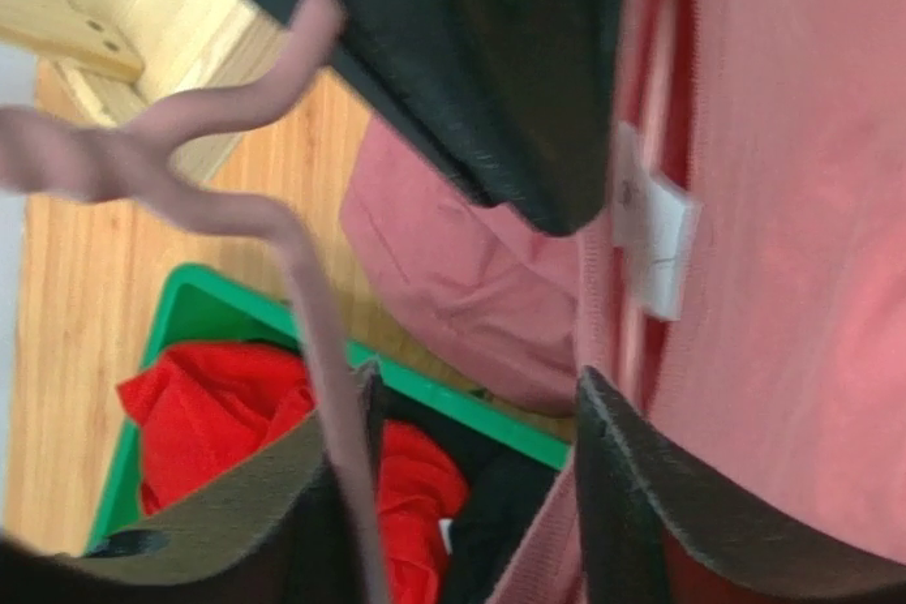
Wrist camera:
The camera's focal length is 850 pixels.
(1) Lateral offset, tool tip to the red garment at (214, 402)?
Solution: Left: 5.6 inches.
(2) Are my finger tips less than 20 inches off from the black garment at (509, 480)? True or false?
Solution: True.
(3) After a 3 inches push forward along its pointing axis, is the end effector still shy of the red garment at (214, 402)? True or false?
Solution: True.
